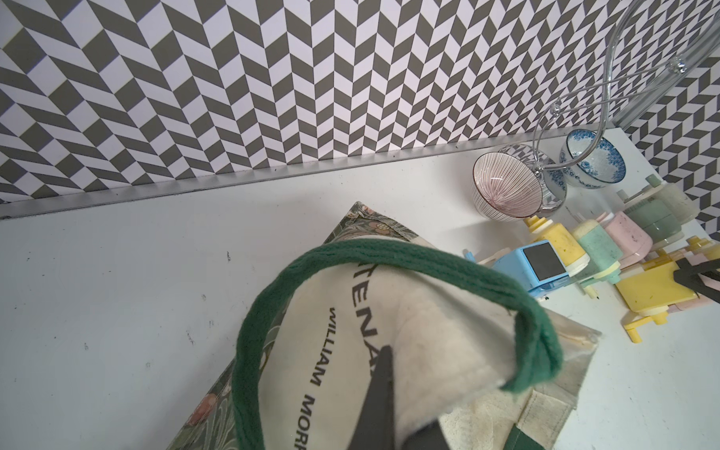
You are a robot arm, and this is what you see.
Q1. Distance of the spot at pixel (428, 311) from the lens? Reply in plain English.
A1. In camera coordinates, the spot at pixel (428, 311) has a depth of 9.1 cm.

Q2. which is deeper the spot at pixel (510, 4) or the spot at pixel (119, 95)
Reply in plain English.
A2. Of the spot at pixel (510, 4) and the spot at pixel (119, 95), the one with the larger depth is the spot at pixel (510, 4).

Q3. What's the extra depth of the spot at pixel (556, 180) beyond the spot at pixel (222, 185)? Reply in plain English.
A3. The spot at pixel (556, 180) is more remote from the camera than the spot at pixel (222, 185) by 7.7 cm.

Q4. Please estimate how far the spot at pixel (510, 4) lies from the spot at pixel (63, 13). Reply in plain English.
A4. Between the spot at pixel (510, 4) and the spot at pixel (63, 13), the distance is 47.1 cm.

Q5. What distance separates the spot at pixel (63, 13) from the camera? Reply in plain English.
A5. The depth of the spot at pixel (63, 13) is 24.4 cm.

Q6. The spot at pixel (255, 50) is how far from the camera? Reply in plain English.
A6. As far as I can tell, the spot at pixel (255, 50) is 30.4 cm from the camera.

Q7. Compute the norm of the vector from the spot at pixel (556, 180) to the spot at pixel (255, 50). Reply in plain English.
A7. The segment joining the spot at pixel (556, 180) and the spot at pixel (255, 50) has a length of 53.3 cm.

